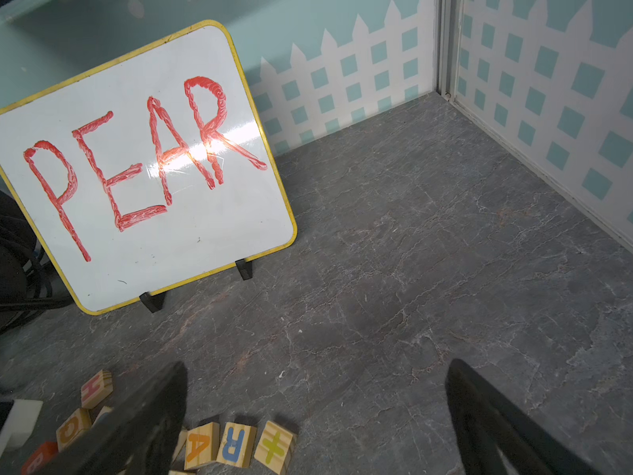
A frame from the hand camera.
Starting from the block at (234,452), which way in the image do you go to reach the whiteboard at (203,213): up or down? Up
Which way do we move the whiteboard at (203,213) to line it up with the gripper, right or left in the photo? Right
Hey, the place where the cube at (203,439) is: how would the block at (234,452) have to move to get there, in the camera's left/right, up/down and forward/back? Left: 3.7 cm / up: 0.0 cm / forward: 1.5 cm
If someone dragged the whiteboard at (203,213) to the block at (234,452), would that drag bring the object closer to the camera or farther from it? Closer
